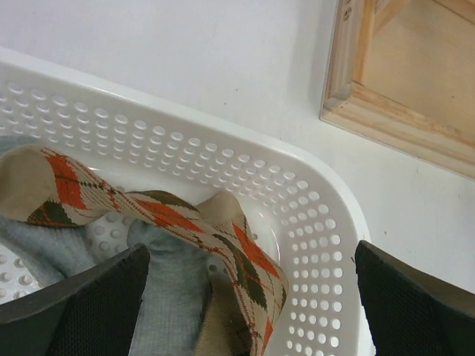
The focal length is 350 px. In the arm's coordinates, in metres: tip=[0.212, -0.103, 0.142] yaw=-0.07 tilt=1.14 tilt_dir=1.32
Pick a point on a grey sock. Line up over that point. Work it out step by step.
Grey sock: pixel (176, 295)
Spot straight below the gripper: (196, 264)
Gap right in the image: about -0.013 m
Gap up in the image: about -0.022 m
Image right, in the arm's axes = (cos(yaw), sin(yaw)) = (cos(-0.07), sin(-0.07)) = (0.998, -0.070)
Image up, in the arm's axes = (-sin(yaw), cos(yaw)) = (0.070, 0.998)
Move = gap right * image right + gap up * image up = -0.013 * (0.998, -0.070) + (-0.022) * (0.070, 0.998) = (-0.015, -0.021) m
New position = tip + move = (0.212, -0.103) + (-0.015, -0.021) = (0.197, -0.124) m
Distance to move = sqrt((-0.015)^2 + (-0.021)^2) = 0.026 m
Lined up before moving (within 0.02 m)? 0.026 >= 0.02, so no
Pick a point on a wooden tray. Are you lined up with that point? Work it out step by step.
Wooden tray: pixel (429, 80)
Spot straight below the gripper: (196, 264)
Gap right in the image: about 0.272 m
Gap up in the image: about 0.219 m
Image right, in the arm's axes = (cos(yaw), sin(yaw)) = (cos(-0.07), sin(-0.07)) = (0.998, -0.070)
Image up, in the arm's axes = (-sin(yaw), cos(yaw)) = (0.070, 0.998)
Move = gap right * image right + gap up * image up = 0.272 * (0.998, -0.070) + 0.219 * (0.070, 0.998) = (0.287, 0.200) m
New position = tip + move = (0.212, -0.103) + (0.287, 0.200) = (0.499, 0.097) m
Distance to move = sqrt(0.287^2 + 0.200^2) = 0.350 m
Lined up (within 0.02 m)? 0.350 >= 0.02, so no
